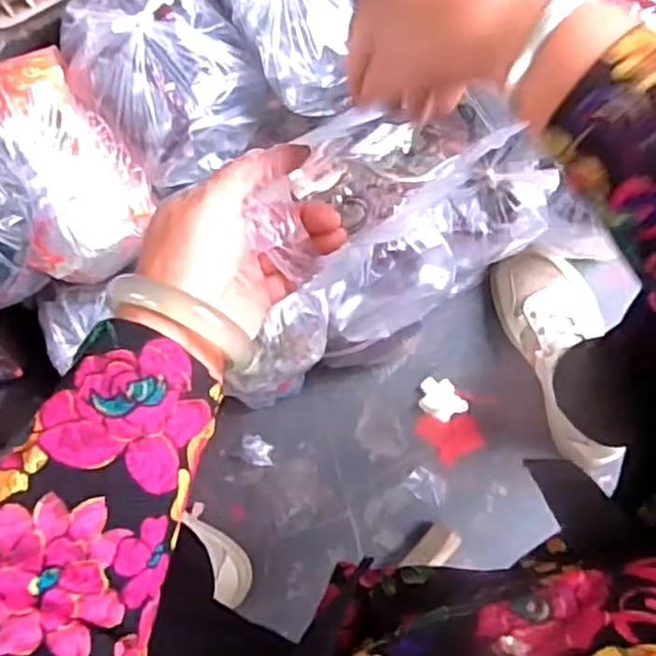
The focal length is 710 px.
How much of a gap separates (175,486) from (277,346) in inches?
10.64

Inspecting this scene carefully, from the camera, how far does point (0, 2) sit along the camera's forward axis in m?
0.547

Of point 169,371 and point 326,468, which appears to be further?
point 326,468

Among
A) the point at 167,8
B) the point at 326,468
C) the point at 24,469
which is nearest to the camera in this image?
the point at 24,469

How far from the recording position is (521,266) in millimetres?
736

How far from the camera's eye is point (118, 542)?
0.931 ft

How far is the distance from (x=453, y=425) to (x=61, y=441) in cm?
55.0

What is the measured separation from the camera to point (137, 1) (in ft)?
1.759

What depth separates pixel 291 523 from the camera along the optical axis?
2.555 ft

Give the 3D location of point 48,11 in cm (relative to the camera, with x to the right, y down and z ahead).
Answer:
(-23.7, -26.8, 57.4)

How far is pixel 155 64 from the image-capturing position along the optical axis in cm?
52.9

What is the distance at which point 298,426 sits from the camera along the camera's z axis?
77.1 centimetres

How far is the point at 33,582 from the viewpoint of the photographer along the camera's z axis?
0.269 m

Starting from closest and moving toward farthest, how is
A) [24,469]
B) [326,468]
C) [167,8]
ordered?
1. [24,469]
2. [167,8]
3. [326,468]

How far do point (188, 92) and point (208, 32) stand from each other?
5.6cm

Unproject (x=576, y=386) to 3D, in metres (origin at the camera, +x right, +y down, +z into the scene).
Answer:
(0.238, 0.054, 0.688)

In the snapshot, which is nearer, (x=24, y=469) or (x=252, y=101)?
(x=24, y=469)

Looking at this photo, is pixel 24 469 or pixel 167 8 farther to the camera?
pixel 167 8

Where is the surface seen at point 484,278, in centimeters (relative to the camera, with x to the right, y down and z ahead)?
(17.0, -5.7, 77.3)

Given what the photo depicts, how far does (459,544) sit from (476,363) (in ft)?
0.623

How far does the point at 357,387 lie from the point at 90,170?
0.363 m

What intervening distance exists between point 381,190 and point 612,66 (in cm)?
28.8

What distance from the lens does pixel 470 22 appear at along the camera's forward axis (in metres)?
0.296
